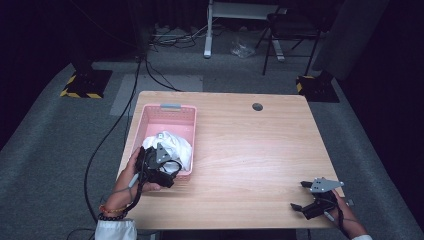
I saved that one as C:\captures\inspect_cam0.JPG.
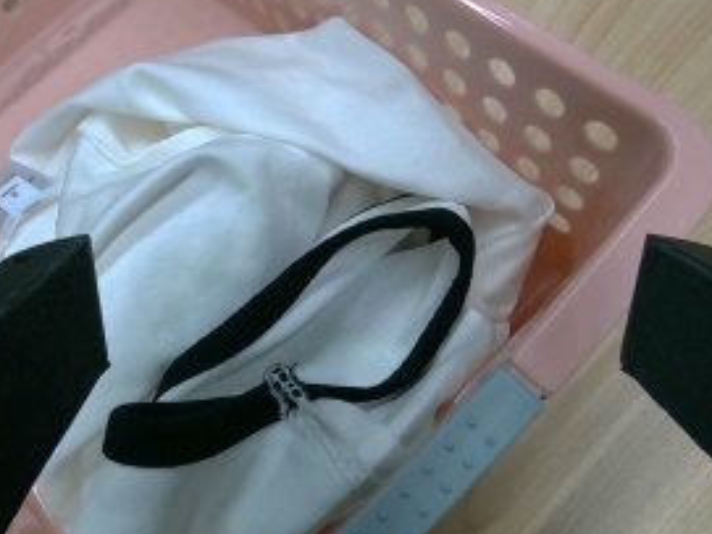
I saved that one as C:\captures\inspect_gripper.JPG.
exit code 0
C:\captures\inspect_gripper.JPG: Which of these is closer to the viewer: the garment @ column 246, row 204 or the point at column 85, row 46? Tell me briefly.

It looks like the garment @ column 246, row 204 is nearer.

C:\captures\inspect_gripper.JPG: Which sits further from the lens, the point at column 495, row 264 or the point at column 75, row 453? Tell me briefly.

The farther one is the point at column 495, row 264.

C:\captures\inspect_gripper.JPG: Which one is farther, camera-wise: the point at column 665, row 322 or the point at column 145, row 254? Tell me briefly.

I think the point at column 145, row 254.

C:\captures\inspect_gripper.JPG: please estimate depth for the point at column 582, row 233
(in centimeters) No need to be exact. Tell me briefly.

18 centimetres from the camera.

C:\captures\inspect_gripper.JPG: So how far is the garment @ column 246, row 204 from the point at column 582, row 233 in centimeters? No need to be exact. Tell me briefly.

Roughly 10 centimetres.

